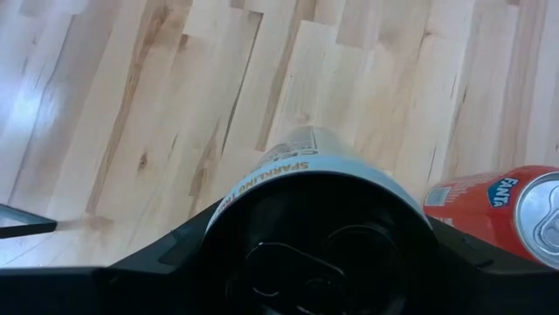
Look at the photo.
Input: In terms of depth, which comes first from the camera: point (158,18) or point (403,178)?
(A) point (403,178) (B) point (158,18)
Output: A
Input: What's the camera depth reading for point (193,121)?
(A) 83 millimetres (B) 161 millimetres (C) 309 millimetres
Output: C
Input: distance from camera to point (68,251)?
(A) 138 millimetres (B) 29 millimetres (C) 299 millimetres (D) 63 millimetres
Output: C
Input: What's the distance to point (299,57) from the camera position?
(A) 309 millimetres (B) 177 millimetres (C) 541 millimetres (D) 101 millimetres
Output: A
Input: Distance of point (34,80) from the lens?
(A) 333 millimetres (B) 184 millimetres
Output: A
Input: What's the z-distance of point (163,87) from the camera?
(A) 1133 millimetres (B) 600 millimetres (C) 318 millimetres
Output: C
